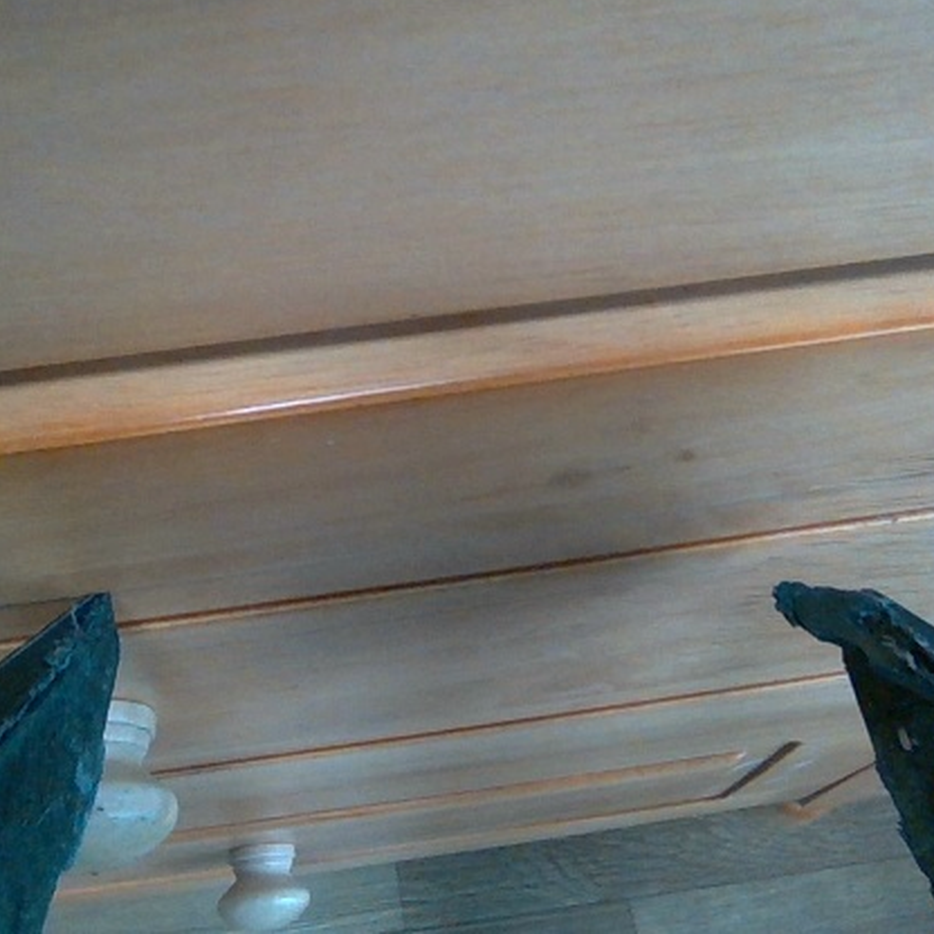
From the wrist camera's point of view, how high or low is the knob at <131, 802> relative to the gripper's aim (meters)?
0.033 metres down
Should you shift left or right to be lined up with the knob at <131, 802>?
Left
